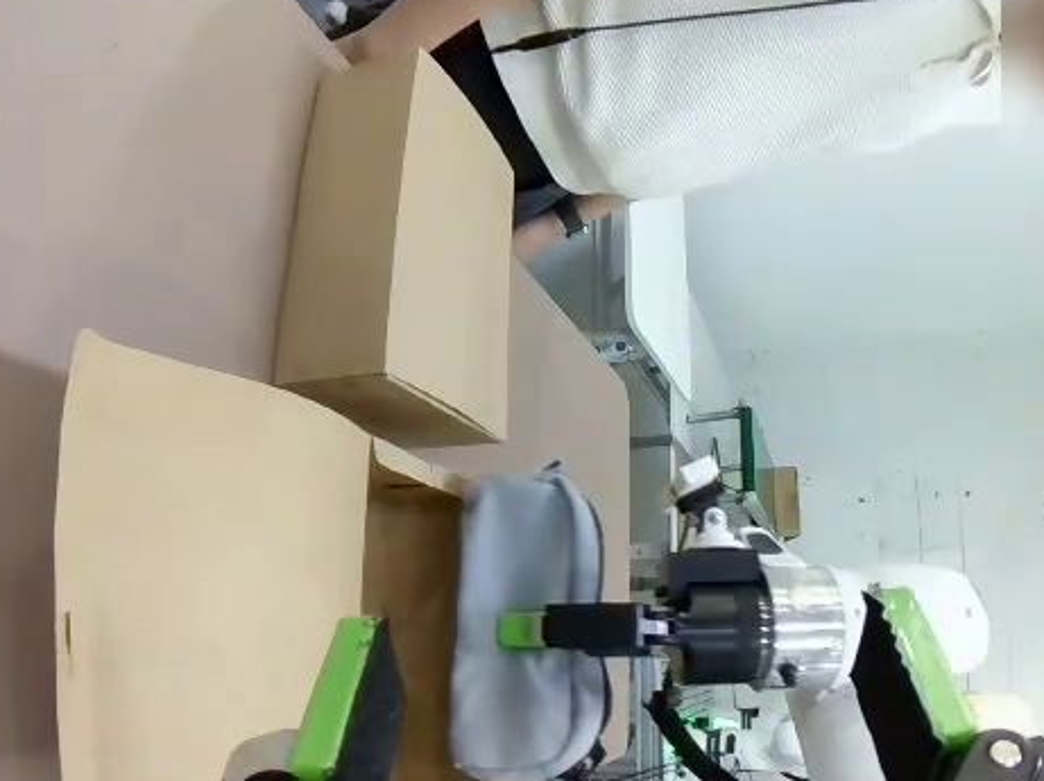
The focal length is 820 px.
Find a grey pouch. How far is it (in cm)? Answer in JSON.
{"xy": [531, 707], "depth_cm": 49.6}
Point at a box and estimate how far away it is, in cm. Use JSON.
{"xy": [395, 299], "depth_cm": 47.3}
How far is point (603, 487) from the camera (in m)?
1.173
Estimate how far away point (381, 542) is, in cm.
59.7
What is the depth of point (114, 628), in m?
0.263
